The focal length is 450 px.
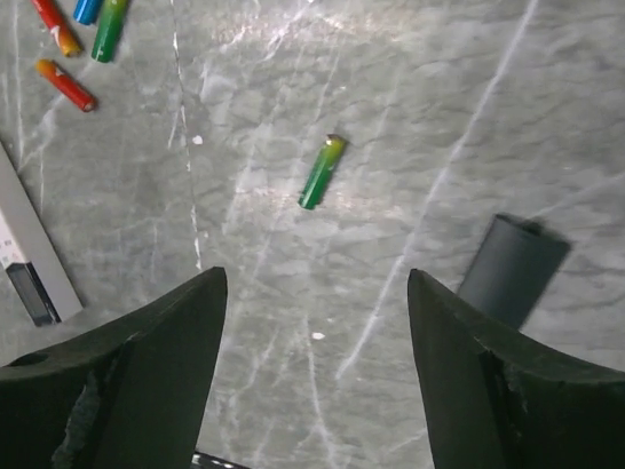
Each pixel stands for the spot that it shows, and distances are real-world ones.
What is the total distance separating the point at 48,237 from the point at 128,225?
0.083 m

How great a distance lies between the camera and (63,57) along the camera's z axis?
290mm

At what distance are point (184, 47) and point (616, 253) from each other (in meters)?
0.251

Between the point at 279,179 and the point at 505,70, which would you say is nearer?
the point at 505,70

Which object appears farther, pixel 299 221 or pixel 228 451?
pixel 228 451

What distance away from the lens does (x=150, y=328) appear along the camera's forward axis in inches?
3.68

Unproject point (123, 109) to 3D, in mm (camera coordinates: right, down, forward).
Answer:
(-120, -79, 287)

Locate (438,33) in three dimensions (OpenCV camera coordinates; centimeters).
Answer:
(5.9, -9.4, 20.5)

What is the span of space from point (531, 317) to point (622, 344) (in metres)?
0.044

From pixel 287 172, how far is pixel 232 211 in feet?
0.155

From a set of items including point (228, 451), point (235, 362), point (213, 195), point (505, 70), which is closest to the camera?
point (505, 70)

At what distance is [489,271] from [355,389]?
0.121 metres

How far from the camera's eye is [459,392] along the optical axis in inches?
3.42

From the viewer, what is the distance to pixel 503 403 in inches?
2.54

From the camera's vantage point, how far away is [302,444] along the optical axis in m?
0.327

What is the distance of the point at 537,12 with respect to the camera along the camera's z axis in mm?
187

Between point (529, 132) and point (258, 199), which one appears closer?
point (529, 132)

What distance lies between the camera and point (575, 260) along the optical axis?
215 mm

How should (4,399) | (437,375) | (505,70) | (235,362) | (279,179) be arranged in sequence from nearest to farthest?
1. (4,399)
2. (437,375)
3. (505,70)
4. (279,179)
5. (235,362)

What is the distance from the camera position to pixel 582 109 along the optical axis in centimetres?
19.3

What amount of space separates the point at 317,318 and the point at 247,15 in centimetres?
18.0

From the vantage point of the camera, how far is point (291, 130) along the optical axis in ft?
0.817

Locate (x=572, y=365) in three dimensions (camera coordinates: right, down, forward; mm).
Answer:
(41, 21, 70)
